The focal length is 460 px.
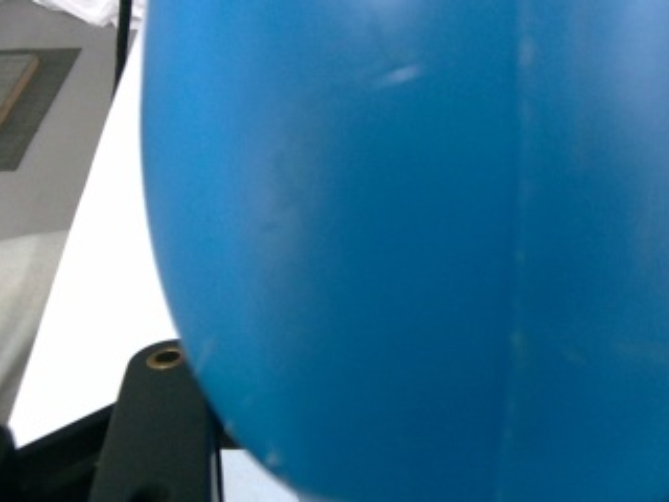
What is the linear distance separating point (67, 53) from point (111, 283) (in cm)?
172.0

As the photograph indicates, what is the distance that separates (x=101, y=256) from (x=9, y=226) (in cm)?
111.5

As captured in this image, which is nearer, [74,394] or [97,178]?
[74,394]

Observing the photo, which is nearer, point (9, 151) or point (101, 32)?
point (9, 151)

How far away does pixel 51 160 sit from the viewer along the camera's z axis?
1.26 metres

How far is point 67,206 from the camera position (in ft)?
3.82

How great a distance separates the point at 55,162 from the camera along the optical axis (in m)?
1.26

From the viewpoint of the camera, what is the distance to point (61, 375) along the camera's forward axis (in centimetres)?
19.4

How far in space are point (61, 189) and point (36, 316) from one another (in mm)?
971

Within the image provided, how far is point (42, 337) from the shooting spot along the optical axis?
8.06 inches

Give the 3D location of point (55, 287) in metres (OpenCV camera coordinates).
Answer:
(-0.132, 0.017, 0.220)

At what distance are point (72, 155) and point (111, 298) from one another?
4.104ft

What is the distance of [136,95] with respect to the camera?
0.31 metres

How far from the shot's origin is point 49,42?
5.331 feet

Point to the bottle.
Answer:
(479, 241)

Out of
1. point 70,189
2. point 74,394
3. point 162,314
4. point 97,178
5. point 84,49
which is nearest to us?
point 74,394

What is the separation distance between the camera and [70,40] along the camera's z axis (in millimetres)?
1630

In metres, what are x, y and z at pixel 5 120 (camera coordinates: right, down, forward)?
(-0.960, -0.382, 1.366)
